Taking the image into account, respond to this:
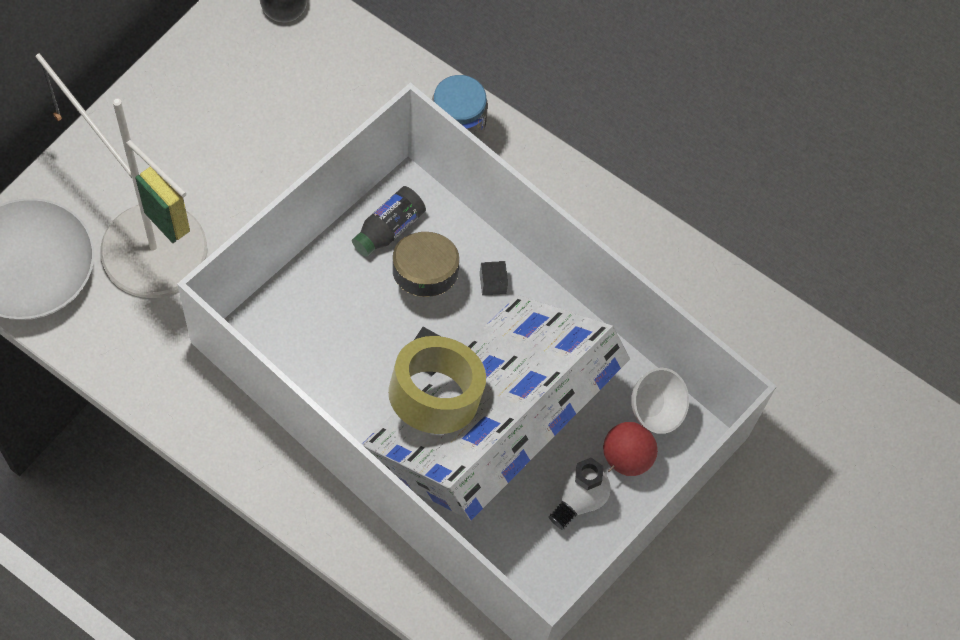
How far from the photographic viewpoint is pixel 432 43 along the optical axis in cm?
334.8

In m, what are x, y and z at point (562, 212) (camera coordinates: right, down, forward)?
(0.102, -0.132, 2.073)

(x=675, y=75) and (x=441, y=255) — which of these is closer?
(x=441, y=255)

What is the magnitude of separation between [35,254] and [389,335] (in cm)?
47.4

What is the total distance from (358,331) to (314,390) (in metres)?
0.10

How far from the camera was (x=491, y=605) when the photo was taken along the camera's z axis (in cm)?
197.6

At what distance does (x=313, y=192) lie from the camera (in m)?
2.12

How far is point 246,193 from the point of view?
7.387ft

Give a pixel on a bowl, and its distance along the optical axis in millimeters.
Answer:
(660,400), 2116 millimeters

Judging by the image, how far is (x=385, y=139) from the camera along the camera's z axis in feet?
7.17

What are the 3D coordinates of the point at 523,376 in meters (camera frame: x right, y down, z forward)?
(0.052, 0.068, 2.019)

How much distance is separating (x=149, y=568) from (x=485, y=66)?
3.885 feet

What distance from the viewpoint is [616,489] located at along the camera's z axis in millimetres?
2102

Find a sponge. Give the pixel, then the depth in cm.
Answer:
[162,205], 190.8 cm

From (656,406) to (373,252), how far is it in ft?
1.40

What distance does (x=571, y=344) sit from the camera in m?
2.02

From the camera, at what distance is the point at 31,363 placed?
2690 mm

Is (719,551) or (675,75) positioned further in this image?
(675,75)

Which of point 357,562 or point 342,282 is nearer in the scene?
point 357,562
